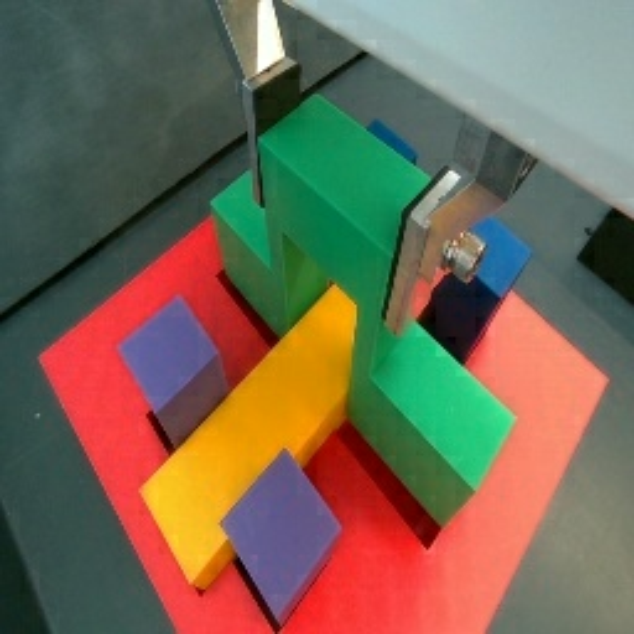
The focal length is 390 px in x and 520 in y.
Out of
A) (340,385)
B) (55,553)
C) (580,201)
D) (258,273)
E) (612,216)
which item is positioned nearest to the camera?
(340,385)

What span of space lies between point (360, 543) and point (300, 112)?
0.145 metres

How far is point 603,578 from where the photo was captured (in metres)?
0.227

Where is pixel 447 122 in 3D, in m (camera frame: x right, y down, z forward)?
(0.141, -0.152, 0.395)

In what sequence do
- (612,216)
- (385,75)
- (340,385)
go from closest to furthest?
(340,385)
(612,216)
(385,75)

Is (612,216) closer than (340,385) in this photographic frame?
No

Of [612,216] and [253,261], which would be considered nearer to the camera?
[253,261]

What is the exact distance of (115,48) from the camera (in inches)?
11.86

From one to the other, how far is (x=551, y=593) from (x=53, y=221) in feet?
1.258

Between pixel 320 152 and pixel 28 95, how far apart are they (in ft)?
0.848

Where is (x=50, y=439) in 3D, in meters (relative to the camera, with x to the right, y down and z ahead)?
(-0.168, 0.058, 0.249)

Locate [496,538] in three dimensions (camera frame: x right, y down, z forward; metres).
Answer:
(0.090, 0.079, 0.184)

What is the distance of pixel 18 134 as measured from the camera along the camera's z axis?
0.901 ft

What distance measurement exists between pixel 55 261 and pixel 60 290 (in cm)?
1.7

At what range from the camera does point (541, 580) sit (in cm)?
22.5

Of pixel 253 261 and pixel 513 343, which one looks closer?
pixel 253 261

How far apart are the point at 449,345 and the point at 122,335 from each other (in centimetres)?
18.4

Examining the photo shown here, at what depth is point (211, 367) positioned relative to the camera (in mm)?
160

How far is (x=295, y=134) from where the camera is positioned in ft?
0.470

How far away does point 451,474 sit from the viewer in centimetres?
14.9

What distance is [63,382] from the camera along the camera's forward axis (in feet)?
0.685

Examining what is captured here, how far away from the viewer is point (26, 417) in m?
0.255

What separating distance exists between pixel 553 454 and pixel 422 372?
0.316 ft
